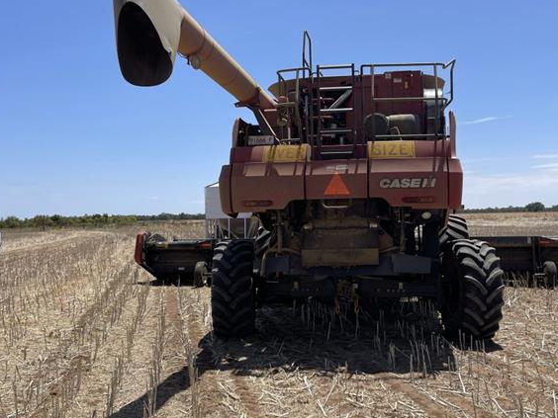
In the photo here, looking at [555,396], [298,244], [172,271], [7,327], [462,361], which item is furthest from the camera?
[172,271]

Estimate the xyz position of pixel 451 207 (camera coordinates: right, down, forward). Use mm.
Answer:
(1748, -20, 5606)

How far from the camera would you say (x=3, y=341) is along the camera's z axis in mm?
6970

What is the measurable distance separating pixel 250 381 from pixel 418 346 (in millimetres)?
1820

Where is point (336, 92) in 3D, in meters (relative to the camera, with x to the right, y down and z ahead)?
(0.75, -1.51, 7.19)

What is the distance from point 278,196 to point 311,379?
6.07 ft

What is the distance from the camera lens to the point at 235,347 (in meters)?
6.27

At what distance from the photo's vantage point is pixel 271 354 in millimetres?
5937

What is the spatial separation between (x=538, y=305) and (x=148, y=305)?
597 cm

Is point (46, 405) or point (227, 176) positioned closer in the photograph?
point (46, 405)

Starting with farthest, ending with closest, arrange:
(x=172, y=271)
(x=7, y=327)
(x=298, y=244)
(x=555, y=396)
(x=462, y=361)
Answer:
1. (x=172, y=271)
2. (x=7, y=327)
3. (x=298, y=244)
4. (x=462, y=361)
5. (x=555, y=396)

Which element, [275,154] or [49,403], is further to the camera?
[275,154]

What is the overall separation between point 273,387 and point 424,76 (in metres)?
4.56

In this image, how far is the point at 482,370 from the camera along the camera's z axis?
5.06 m

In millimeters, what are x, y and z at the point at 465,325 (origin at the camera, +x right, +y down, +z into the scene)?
(1976, 1235, 5908)

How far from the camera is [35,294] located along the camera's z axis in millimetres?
10656

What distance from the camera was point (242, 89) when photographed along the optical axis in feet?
21.1

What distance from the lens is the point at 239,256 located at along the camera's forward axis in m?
6.53

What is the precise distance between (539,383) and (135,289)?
8.01 metres

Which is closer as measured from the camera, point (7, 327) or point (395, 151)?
point (395, 151)

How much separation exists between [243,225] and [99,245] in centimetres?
1178

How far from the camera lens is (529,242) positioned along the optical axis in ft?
33.5

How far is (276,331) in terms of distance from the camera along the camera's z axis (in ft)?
23.2
